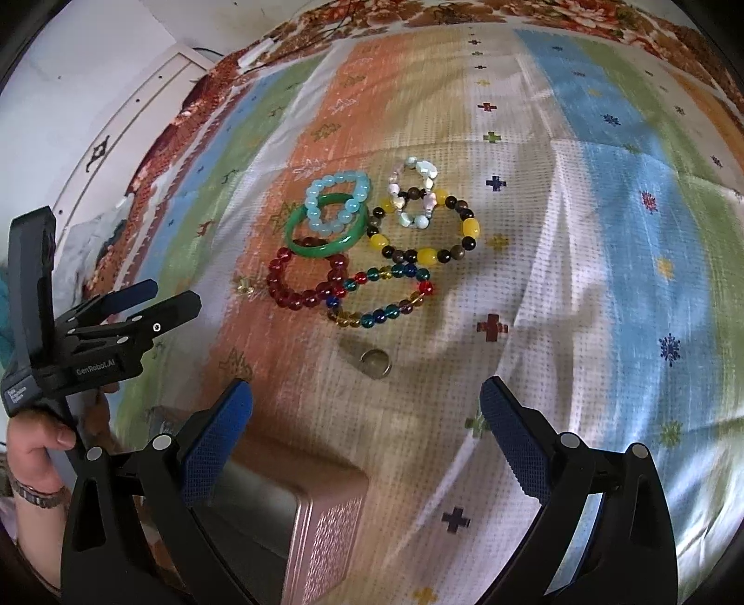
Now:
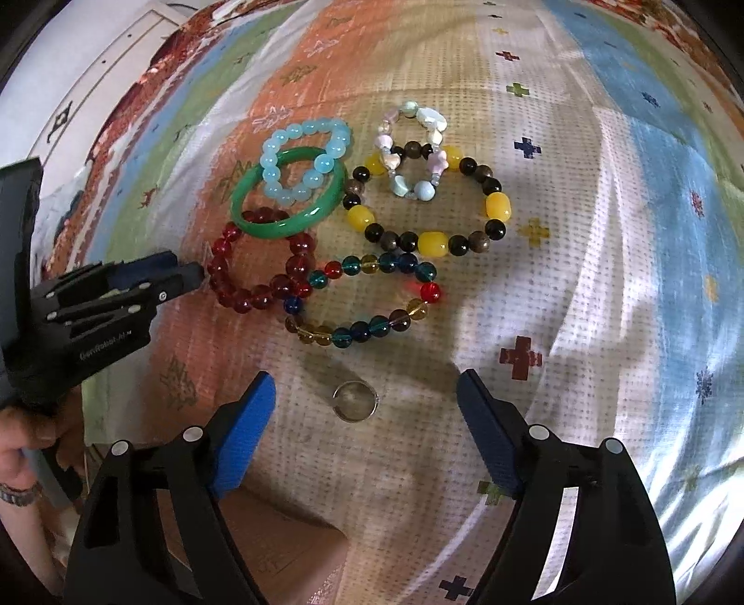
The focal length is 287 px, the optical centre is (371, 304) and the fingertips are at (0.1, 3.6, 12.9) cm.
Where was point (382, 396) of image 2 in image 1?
[394, 360]
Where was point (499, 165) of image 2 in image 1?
[474, 199]
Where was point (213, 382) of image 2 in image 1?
[268, 363]
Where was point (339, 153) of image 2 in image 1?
[362, 198]
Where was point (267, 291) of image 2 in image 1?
[314, 294]
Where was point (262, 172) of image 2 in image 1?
[306, 212]
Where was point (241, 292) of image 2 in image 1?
[293, 296]
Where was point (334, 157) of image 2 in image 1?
[359, 201]
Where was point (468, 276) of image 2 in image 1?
[451, 275]
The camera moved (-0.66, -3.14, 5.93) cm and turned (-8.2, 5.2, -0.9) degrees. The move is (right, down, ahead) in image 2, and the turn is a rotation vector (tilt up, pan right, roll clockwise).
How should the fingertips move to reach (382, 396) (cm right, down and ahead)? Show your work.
In image 1: (394, 360)
Lens distortion: small
With the camera's turn undone = (394, 360) rotated by (8.2, -5.2, 0.9) degrees = (367, 318)
Disparity in y = 318 - 396 = -78 px
Pixels from centre = 318 - 304 = 14 px
Depth = (focal length * move down - pixels from centre * move ahead) / disparity = (287 * (-3.14) - 14 * 5.93) / (-78) = (-901.18 - 83.02) / (-78) = -984.2 / (-78) = 12.6 cm
Right of the camera ≈ 0.5 cm
Down from the camera ≈ 4.2 cm
From the fingertips = (right, down, depth) - fingertips = (0.5, 4.2, 12.6) - (0.1, 3.6, 12.9) = (0.4, 0.6, -0.3) cm
Between the fingers? yes
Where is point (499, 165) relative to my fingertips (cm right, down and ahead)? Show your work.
In image 1: (474, 199)
Lens distortion: too large to triangulate
Estimated depth ≈ 12.7 cm
Right of the camera ≈ 6.8 cm
Down from the camera ≈ -7.3 cm
From the fingertips = (right, down, depth) - fingertips = (6.8, -7.3, 12.7) - (0.1, 3.6, 12.9) = (6.7, -10.9, -0.2) cm
Between the fingers? no
